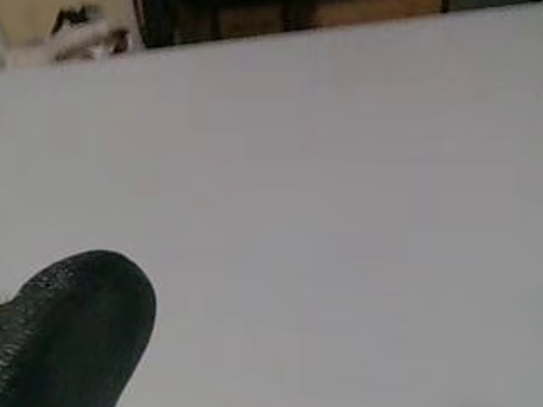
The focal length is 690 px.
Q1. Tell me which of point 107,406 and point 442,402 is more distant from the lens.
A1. Point 442,402.

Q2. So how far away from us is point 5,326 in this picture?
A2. 3.0 in.

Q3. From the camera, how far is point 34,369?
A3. 2.7 in.

